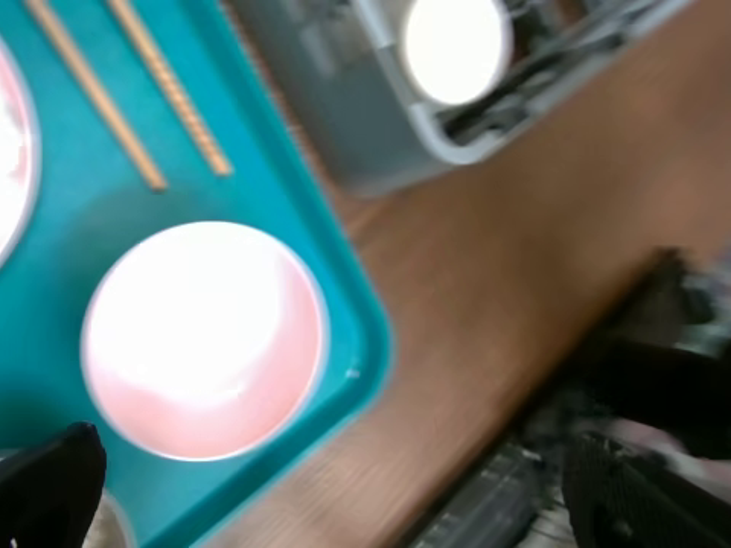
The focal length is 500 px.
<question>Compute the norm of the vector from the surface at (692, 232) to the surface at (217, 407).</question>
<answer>roughly 49.2 centimeters</answer>
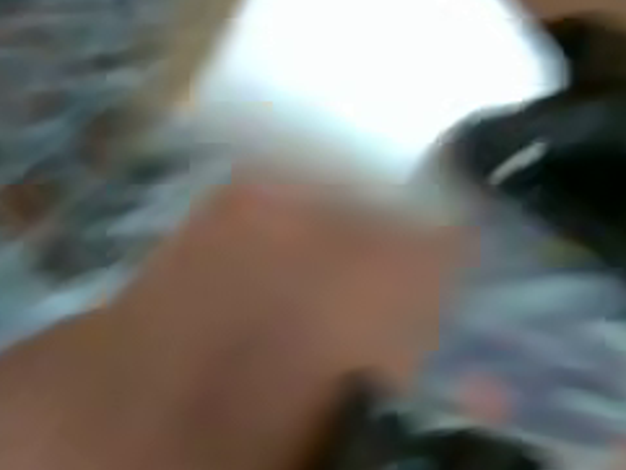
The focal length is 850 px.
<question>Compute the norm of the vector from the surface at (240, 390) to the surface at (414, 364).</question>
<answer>roughly 22.2 centimeters</answer>
